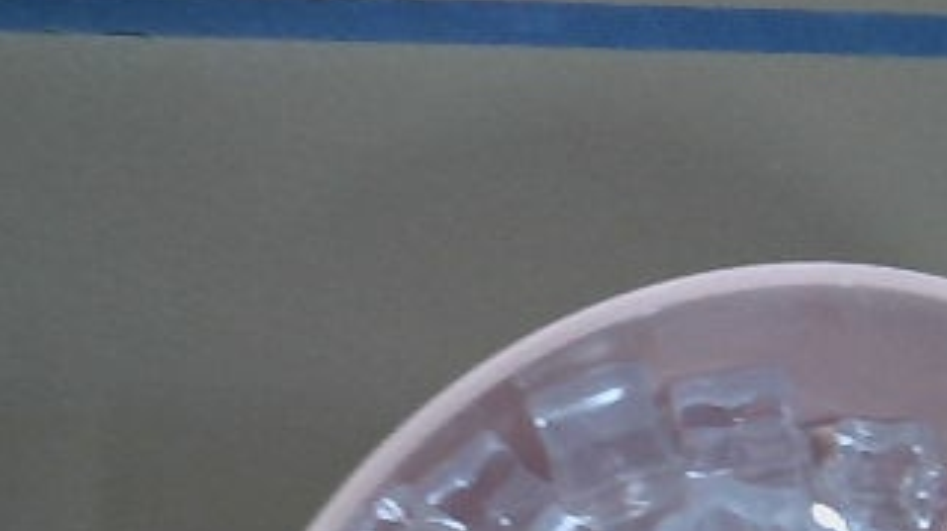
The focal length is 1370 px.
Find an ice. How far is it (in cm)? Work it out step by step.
Position in the image: (601, 431)
Endpoints: (551, 460), (663, 421)
Size in pixels = √((663 − 551)² + (460 − 421)²) = 119 px
Real size ≈ 2.3 cm
Depth = focal length × real size ÷ size in pixels = 1370 × 2.3 ÷ 119 = 26.5 cm
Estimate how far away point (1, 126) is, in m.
0.292
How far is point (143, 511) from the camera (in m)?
0.296
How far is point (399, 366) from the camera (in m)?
0.304
